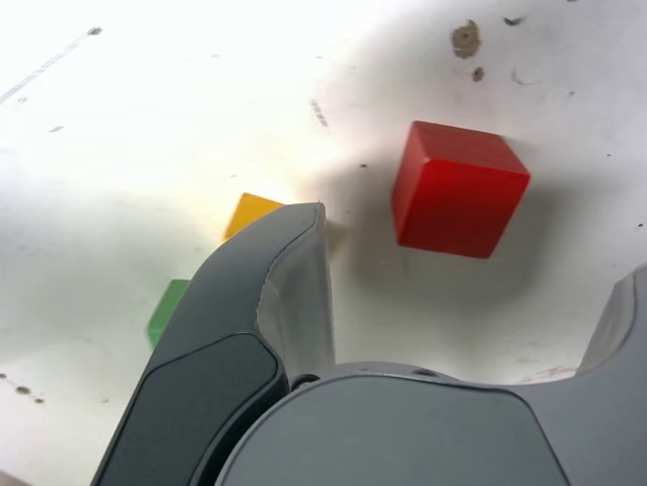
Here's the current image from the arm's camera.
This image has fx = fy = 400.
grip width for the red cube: 51 mm
